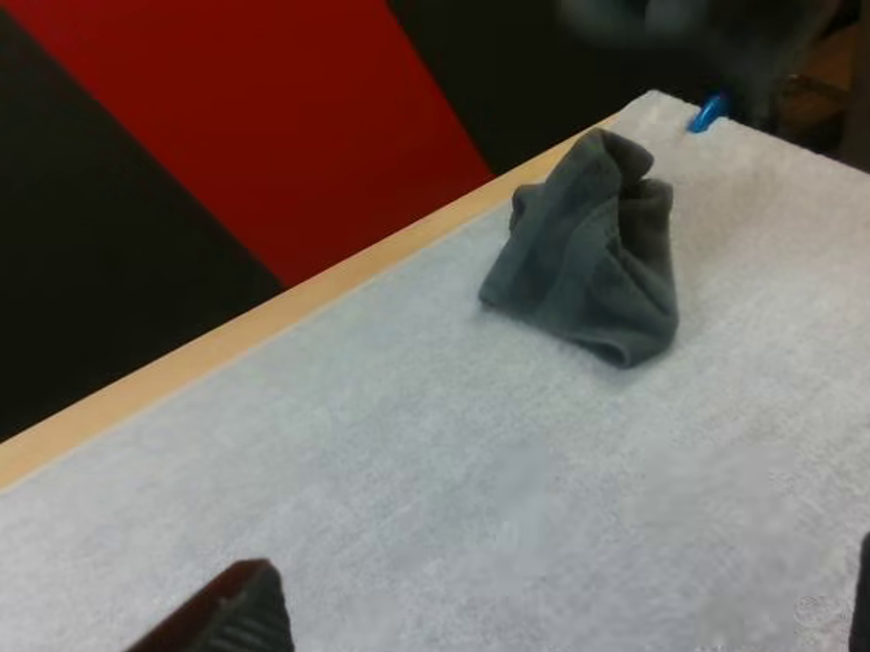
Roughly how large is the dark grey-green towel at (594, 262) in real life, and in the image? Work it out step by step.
Real size ≈ 12.3 cm
Edge pixels: (560, 337), (647, 152)
Size in the image = √((647 − 560)² + (337 − 152)²) = 204 px
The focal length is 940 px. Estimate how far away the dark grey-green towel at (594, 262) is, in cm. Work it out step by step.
Distance = focal length × real size ÷ size in the image = 940 × 12.3 ÷ 204 = 56.7 cm
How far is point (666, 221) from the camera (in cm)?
56.9
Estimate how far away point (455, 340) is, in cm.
60.1
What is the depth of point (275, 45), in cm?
77.7
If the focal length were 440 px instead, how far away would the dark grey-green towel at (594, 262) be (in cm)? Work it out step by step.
Distance = focal length × real size ÷ size in the image = 440 × 12.3 ÷ 204 = 26.5 cm
